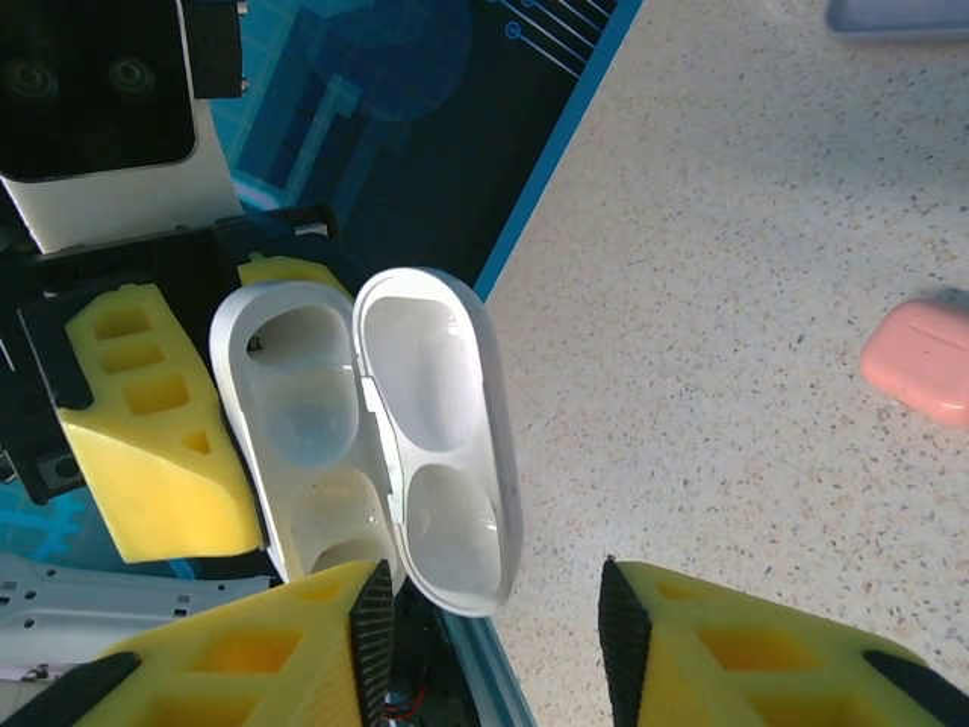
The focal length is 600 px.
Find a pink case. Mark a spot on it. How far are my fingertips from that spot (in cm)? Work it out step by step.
Where the fingertips would meet: at (495, 589), depth ≈ 9.3 cm
Pink case: at (916, 355), depth ≈ 25.1 cm
Forward = object depth - fingertip depth = 25.1 - 9.3 = 15.8 cm
Right of the fingertips ≈ 18.2 cm
Down from the fingertips ≈ -4.1 cm
Total distance = √(forward² + right² + down²) = √(15.8² + 18.2² + (-4.1)²) = 24.4 cm
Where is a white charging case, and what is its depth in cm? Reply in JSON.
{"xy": [368, 408], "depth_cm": 10.3}
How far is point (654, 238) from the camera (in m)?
0.463
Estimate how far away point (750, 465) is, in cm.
32.4
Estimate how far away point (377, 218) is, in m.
0.689
